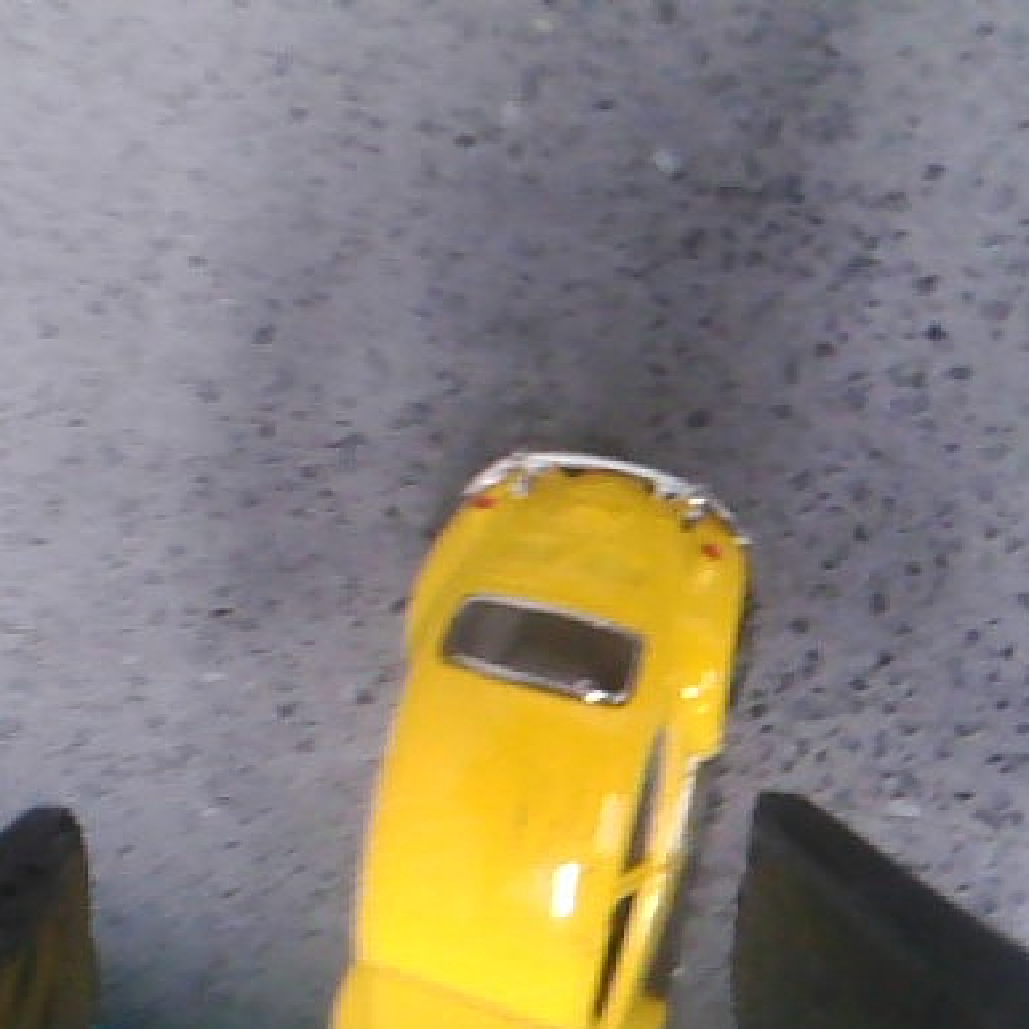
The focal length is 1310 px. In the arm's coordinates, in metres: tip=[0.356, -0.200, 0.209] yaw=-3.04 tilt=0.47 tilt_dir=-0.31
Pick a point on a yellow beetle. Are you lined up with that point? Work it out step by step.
Yellow beetle: pixel (574, 614)
Where the gripper would land: (555, 804)
Error right in the image ≈ -0.001 m
Error up in the image ≈ 0.021 m
Image right, in the arm's axes = (cos(yaw), sin(yaw)) = (cos(-3.04), sin(-3.04)) = (-0.995, -0.101)
Image up, in the arm's axes = (-sin(yaw), cos(yaw)) = (0.101, -0.995)
Move = error right × image right + error up × image up = -0.001 × (-0.995, -0.101) + 0.021 × (0.101, -0.995) = (0.003, -0.021) m
Goal = tip + move = (0.356, -0.200) + (0.003, -0.021) = (0.359, -0.221) m
Distance to move = √(0.003² + (-0.021)²) = 0.021 m
Lined up (within 0.02 m)? 0.021 ≥ 0.02, so no
